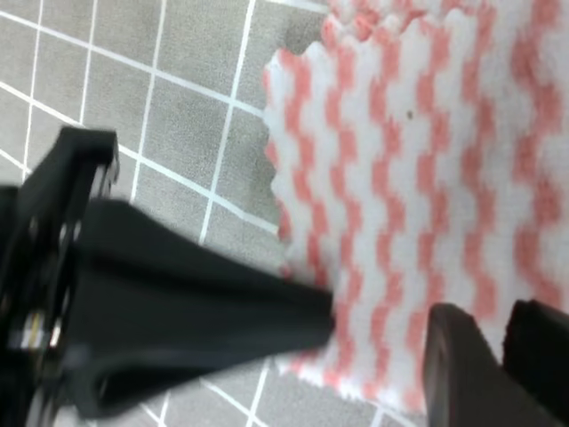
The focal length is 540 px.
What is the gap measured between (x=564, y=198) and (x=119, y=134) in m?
0.19

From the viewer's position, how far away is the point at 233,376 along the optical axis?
22.4cm

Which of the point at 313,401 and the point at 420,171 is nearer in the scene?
the point at 420,171

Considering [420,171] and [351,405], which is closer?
[420,171]

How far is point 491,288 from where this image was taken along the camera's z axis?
0.15 metres

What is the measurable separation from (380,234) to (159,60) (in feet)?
0.41

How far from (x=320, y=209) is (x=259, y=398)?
84 millimetres

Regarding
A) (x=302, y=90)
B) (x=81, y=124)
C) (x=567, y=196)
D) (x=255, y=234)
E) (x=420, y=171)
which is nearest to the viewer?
(x=567, y=196)

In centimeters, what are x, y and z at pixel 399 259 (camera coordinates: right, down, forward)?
(3.9, 0.9, 16.9)

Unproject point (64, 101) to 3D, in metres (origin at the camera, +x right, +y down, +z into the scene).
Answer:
(-0.106, -0.064, 0.275)

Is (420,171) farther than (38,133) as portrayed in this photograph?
No

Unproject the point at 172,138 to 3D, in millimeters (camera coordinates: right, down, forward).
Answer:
(-43, -39, 230)

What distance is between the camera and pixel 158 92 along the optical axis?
9.12 inches

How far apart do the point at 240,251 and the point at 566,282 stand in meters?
0.12

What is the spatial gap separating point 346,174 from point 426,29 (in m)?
0.05

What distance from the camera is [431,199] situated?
0.16m

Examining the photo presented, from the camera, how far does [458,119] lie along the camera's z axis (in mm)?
152

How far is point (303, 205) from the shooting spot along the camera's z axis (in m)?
0.19

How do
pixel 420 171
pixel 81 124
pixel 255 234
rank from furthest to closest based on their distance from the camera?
pixel 81 124 → pixel 255 234 → pixel 420 171

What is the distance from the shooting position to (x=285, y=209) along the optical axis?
0.20 m

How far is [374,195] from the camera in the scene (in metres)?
0.17

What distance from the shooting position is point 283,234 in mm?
199
